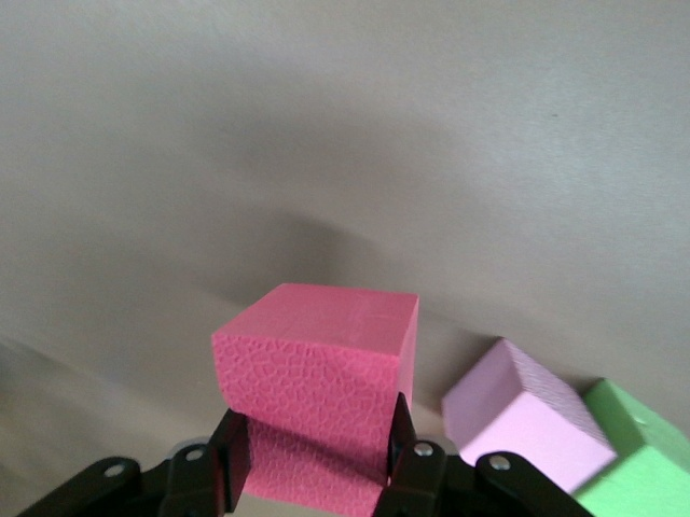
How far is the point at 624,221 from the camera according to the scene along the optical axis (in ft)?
0.762

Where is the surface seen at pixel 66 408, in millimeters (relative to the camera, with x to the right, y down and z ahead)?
(-239, 126, 351)

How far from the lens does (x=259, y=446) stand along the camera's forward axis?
0.446ft

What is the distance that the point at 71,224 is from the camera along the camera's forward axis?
29.8cm

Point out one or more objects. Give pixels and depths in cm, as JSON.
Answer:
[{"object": "pink block", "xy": [523, 414], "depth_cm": 20.9}, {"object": "red block", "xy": [314, 377], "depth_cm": 12.3}, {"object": "green block", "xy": [636, 464], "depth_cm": 21.4}]

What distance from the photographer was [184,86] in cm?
25.5

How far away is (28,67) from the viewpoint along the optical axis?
0.269 meters

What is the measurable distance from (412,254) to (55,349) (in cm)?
29.6

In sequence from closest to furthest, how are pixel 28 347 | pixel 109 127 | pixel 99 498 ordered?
pixel 99 498 < pixel 109 127 < pixel 28 347

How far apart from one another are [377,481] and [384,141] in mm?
180

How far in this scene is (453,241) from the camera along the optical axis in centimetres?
25.3

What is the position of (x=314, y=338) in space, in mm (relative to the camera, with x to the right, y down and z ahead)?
(-10, 23, 124)

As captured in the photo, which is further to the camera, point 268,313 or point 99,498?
point 268,313

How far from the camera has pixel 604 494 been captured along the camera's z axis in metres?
0.221

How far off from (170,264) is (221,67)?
136 mm

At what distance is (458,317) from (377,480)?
152 mm

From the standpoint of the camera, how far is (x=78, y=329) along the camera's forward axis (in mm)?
324

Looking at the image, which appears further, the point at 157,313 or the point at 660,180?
the point at 157,313
